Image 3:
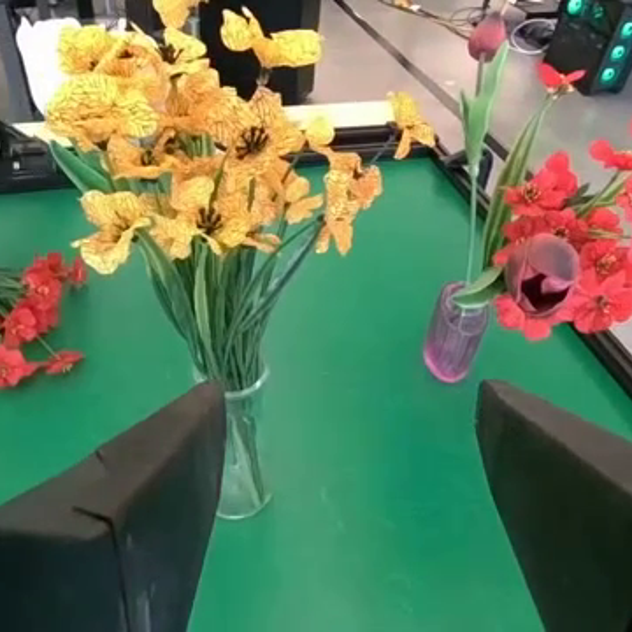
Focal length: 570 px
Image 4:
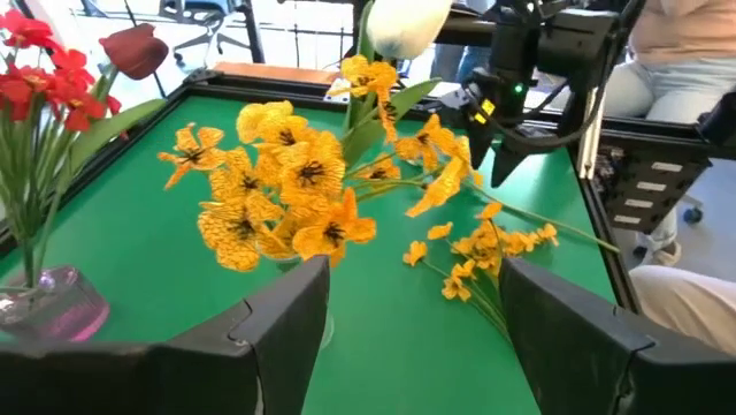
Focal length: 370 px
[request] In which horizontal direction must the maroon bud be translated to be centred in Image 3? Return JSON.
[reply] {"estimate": "left"}
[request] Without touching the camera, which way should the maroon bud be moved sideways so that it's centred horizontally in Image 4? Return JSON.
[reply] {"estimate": "right"}
